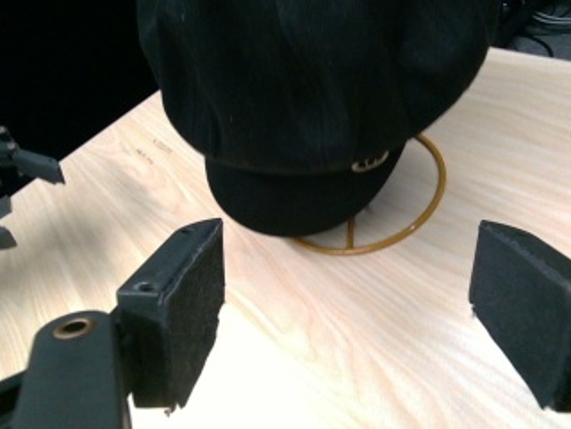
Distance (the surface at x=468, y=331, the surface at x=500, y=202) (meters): 0.108
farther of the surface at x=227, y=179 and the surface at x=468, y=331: surface at x=227, y=179
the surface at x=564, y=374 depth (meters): 0.066
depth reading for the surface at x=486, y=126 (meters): 0.340
